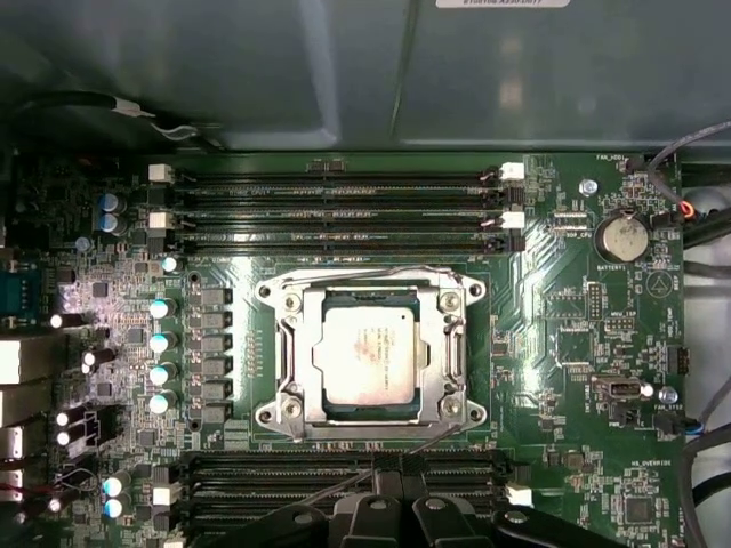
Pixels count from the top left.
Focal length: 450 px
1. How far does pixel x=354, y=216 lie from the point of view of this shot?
Roughly 20.2 cm
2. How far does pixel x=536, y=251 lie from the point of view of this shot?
Roughly 20.4 cm
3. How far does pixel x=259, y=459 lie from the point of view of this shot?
Roughly 19.8 cm
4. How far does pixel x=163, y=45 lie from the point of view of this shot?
Roughly 12.5 cm
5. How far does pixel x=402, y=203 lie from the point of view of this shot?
Roughly 20.1 cm
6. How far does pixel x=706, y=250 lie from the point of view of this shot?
Roughly 22.0 cm
